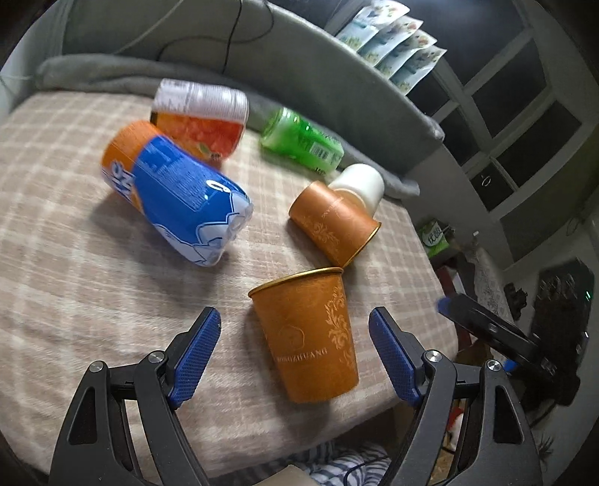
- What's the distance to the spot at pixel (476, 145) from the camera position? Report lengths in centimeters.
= 131.0
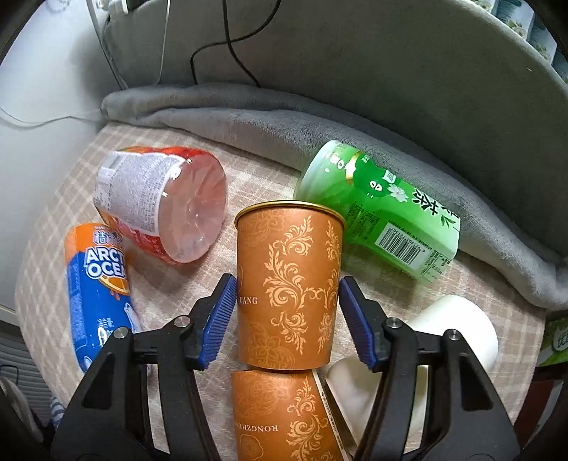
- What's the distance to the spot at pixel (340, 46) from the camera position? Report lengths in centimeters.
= 13.0
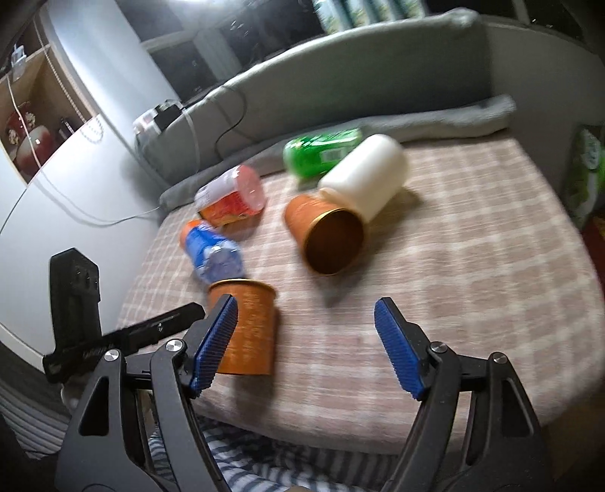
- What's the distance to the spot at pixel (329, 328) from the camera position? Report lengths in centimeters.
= 21.0
